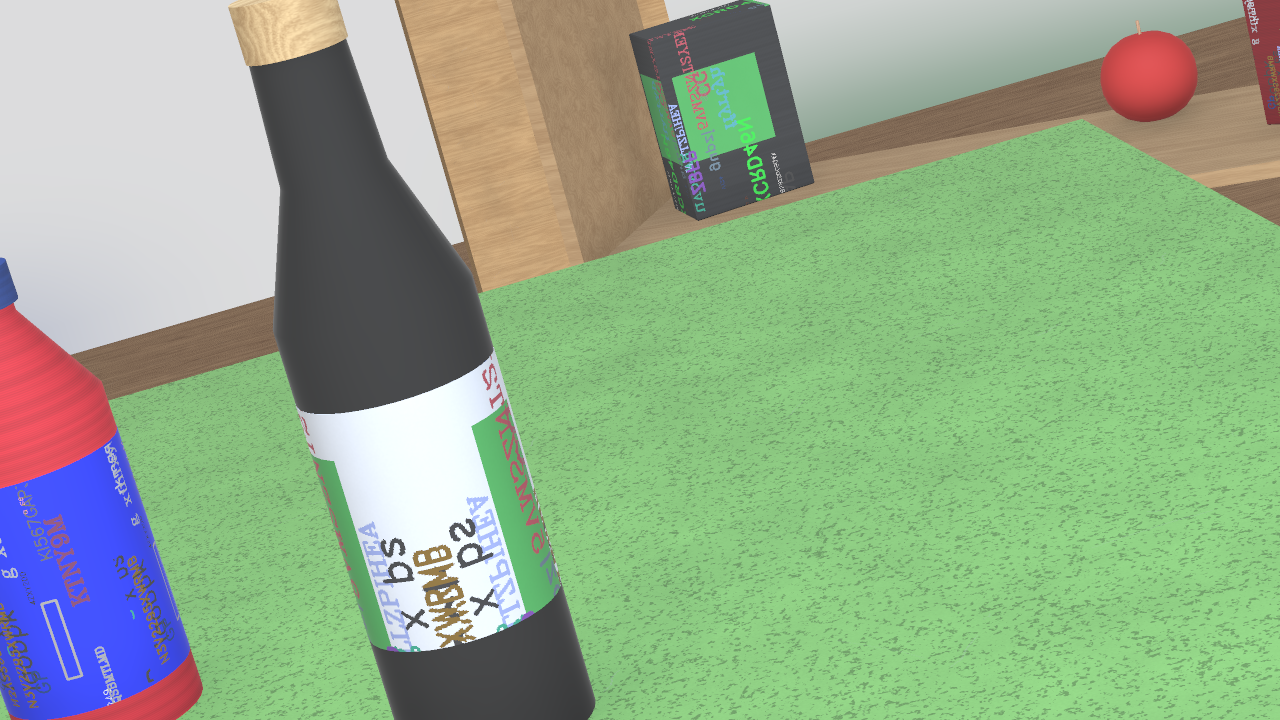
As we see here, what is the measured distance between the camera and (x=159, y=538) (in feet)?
3.61

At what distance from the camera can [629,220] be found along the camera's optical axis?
209.5 cm

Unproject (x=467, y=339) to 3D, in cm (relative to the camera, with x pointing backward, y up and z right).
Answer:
(-77.2, 0.6, -4.9)

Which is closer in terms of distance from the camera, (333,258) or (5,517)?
(333,258)

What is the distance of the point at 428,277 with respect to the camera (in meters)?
0.76

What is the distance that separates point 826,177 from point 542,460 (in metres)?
1.07

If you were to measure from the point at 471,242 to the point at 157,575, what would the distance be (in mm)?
2762

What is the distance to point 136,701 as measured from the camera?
889 millimetres

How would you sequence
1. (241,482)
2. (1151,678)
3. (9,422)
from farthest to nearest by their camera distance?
(241,482)
(9,422)
(1151,678)

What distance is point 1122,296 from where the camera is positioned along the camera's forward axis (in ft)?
3.52

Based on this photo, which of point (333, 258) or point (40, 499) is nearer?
point (333, 258)

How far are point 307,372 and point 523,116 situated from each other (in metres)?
2.87

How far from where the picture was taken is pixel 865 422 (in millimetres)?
1007

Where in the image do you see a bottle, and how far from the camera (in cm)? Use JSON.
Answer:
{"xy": [403, 402], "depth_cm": 76.3}

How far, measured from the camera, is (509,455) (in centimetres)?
78.5

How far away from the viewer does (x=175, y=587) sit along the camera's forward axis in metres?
1.03

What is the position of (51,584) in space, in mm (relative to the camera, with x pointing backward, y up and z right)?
(-872, -72, -190)

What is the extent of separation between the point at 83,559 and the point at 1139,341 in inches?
15.71
